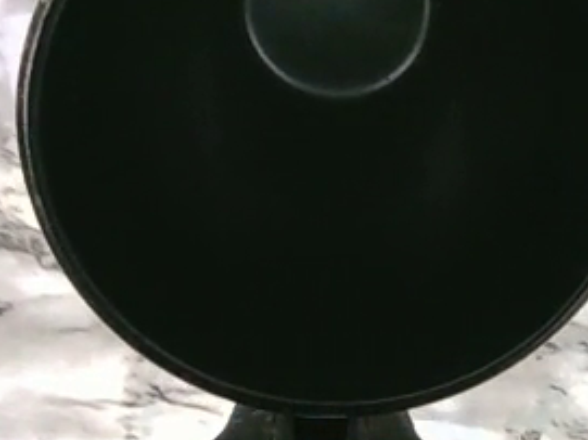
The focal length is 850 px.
<question>Is the gap between the camera and point (x=96, y=163) smaller than 20 centimetres?</question>
<answer>Yes</answer>
<question>Depth of point (x=220, y=356) from the viewer, in centimetres? No need to be exact. Answer in a sentence.</question>
<answer>From the lens, point (x=220, y=356) is about 10 centimetres away.</answer>
<question>Can you see whether point (x=246, y=380) or point (x=3, y=68) is farther from the camera? Answer in a sentence.</question>
<answer>In terms of distance to the camera, between point (x=246, y=380) and point (x=3, y=68) the larger belongs to point (x=3, y=68).</answer>
<question>Of point (x=77, y=263) and point (x=189, y=412), which sits deeper in the scene? Answer in a sentence.</question>
<answer>In terms of distance to the camera, between point (x=77, y=263) and point (x=189, y=412) the larger belongs to point (x=189, y=412).</answer>
